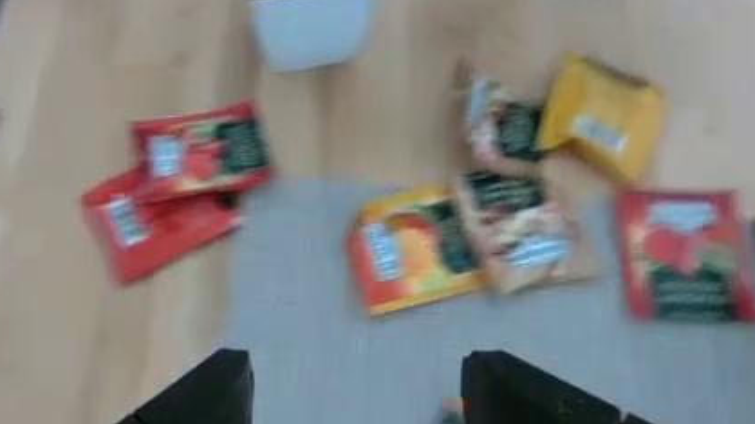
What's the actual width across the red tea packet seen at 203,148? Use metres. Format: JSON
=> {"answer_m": 0.070}
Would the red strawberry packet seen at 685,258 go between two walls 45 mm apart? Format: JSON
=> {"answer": false}
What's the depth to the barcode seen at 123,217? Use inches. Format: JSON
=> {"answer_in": 12.9}
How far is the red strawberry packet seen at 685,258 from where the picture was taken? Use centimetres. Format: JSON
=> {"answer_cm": 30.8}
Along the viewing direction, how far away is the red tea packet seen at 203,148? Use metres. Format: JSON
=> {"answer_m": 0.338}
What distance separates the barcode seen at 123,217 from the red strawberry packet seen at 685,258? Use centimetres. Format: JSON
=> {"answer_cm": 30.3}
